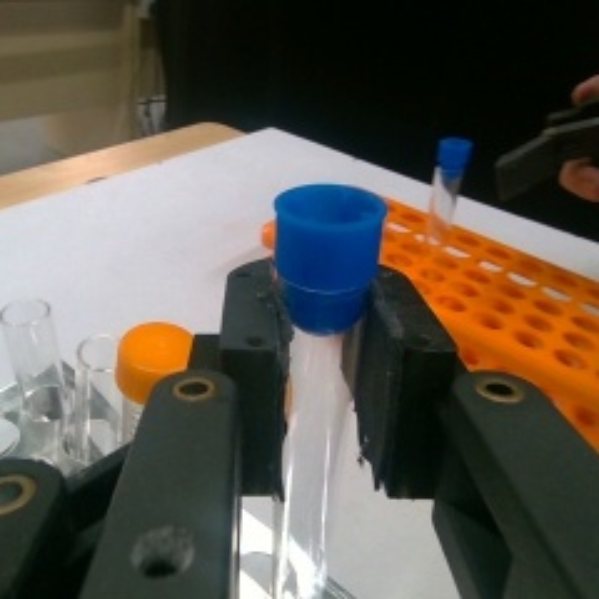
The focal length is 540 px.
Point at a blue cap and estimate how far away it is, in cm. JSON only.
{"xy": [343, 250], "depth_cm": 8.8}
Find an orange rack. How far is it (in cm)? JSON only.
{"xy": [542, 325], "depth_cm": 31.3}
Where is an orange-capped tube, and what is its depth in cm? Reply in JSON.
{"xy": [155, 343], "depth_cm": 13.6}
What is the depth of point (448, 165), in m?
0.295
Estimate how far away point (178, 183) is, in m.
0.522
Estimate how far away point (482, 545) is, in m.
0.070
